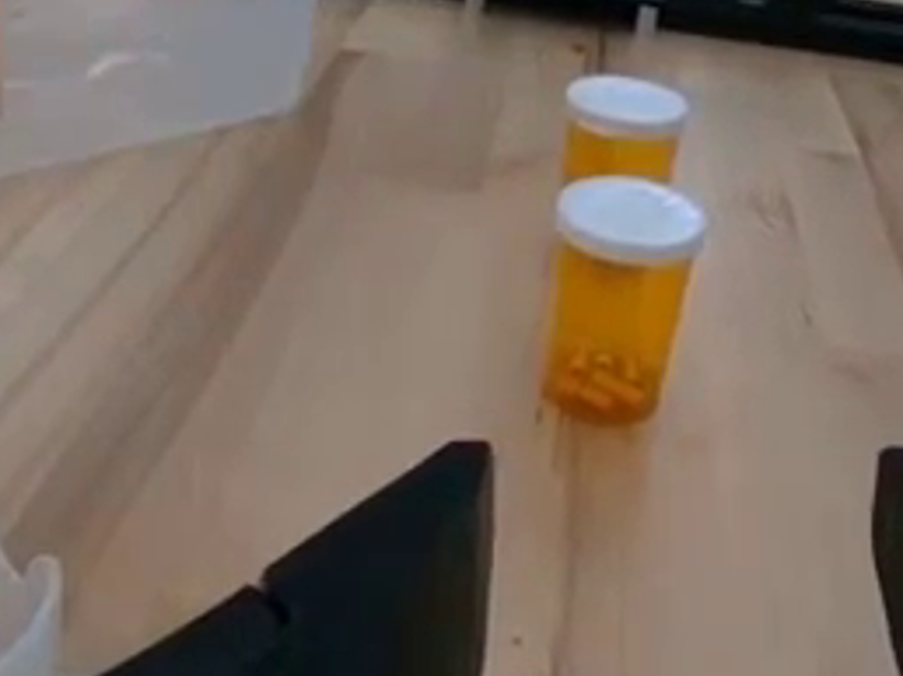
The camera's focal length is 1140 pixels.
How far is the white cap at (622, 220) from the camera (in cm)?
33.3
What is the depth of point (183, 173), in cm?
45.9
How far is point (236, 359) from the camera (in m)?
0.356
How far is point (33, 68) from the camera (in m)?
0.431
